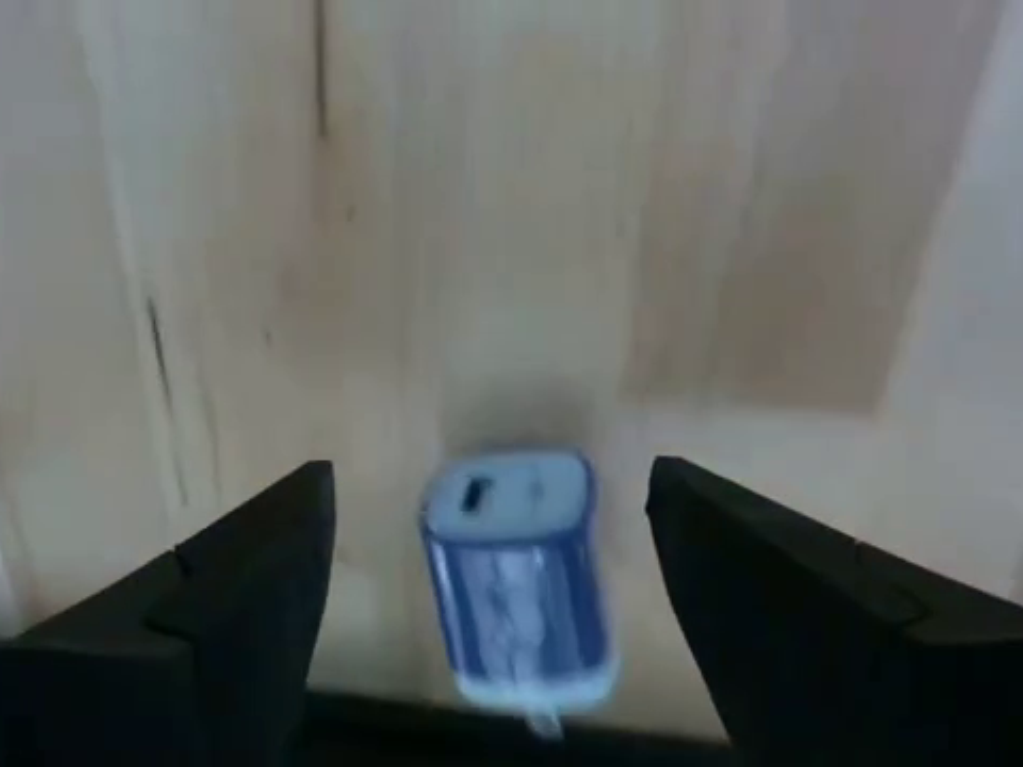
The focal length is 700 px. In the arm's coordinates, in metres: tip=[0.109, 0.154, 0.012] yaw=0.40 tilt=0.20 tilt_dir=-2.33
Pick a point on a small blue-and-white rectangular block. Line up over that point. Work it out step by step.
Small blue-and-white rectangular block: pixel (514, 574)
Spot straight below the gripper: (527, 387)
Error right in the image: about 0.002 m
Error up in the image: about -0.024 m
Image right, in the arm's axes = (cos(yaw), sin(yaw)) = (cos(0.40), sin(0.40)) = (0.921, 0.389)
Image up, in the arm's axes = (-sin(yaw), cos(yaw)) = (-0.389, 0.921)
Move = error right * image right + error up * image up = 0.002 * (0.921, 0.389) + (-0.024) * (-0.389, 0.921) = (0.011, -0.021) m
Goal = tip + move = (0.109, 0.154) + (0.011, -0.021) = (0.120, 0.133) m
Length of the move = sqrt(0.011^2 + (-0.021)^2) = 0.024 m
Lined up before the move (within 0.02 m)? 0.024 >= 0.02, so no
